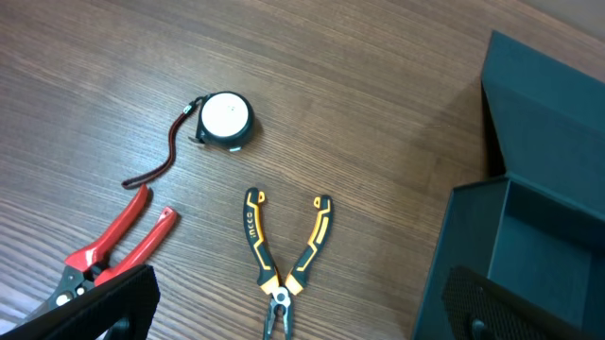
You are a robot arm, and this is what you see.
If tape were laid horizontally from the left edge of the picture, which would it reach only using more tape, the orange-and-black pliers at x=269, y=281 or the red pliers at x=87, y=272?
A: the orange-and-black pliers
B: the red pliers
A
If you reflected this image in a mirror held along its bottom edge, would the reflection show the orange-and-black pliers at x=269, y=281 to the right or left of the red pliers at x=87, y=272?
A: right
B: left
A
